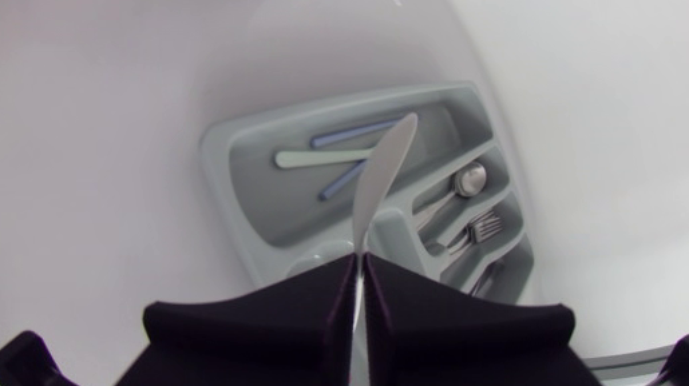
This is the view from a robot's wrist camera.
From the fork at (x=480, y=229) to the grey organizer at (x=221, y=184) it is 326 mm.
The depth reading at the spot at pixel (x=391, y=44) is 368 mm.
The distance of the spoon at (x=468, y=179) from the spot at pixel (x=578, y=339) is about 699 mm.
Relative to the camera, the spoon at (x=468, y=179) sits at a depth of 363 mm.
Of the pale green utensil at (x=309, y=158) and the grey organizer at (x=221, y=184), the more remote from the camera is the pale green utensil.
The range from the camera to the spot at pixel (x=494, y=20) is 552 mm.
